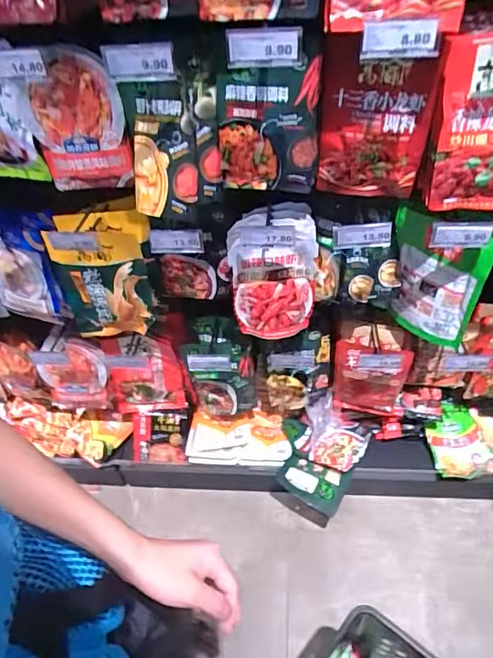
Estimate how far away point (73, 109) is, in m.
0.869
